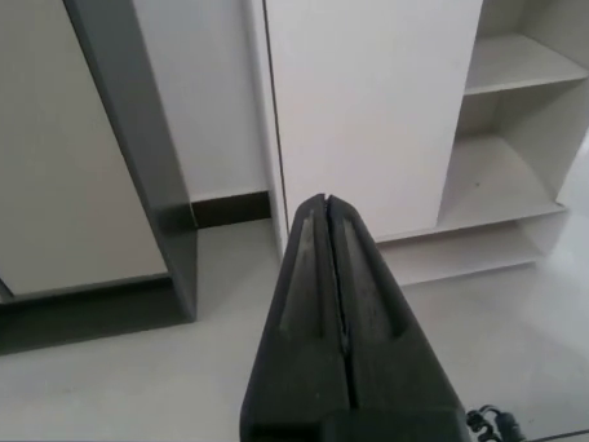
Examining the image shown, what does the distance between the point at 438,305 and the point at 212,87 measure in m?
0.551

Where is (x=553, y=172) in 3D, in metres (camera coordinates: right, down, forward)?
(0.439, -0.082, 0.713)

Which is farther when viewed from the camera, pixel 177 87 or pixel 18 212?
pixel 177 87

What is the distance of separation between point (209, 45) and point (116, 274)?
1.271 feet

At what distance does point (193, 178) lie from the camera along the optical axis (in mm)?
850

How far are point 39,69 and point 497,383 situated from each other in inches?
28.89

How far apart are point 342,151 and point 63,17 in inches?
13.46

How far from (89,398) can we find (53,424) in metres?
0.058

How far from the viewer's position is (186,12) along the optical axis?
639 mm

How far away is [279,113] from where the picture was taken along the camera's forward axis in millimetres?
509

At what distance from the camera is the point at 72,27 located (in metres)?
0.406

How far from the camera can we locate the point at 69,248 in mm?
580

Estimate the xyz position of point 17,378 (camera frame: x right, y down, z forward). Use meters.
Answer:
(-0.453, 0.257, 0.677)

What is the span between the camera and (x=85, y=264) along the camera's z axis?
0.603 meters

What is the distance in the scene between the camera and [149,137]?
2.017ft

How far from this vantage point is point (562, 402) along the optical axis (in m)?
0.620

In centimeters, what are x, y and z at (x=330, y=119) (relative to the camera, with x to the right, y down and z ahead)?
(4.4, -12.6, 52.6)

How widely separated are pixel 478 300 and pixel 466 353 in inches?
4.34

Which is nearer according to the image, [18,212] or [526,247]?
[18,212]

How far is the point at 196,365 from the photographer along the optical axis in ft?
2.236
